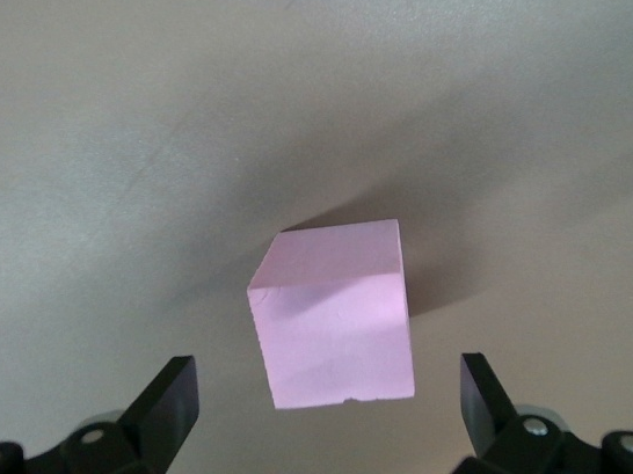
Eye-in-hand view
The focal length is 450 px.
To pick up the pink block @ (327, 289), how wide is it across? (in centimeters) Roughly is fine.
6 centimeters
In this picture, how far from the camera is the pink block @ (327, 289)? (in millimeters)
182 millimeters
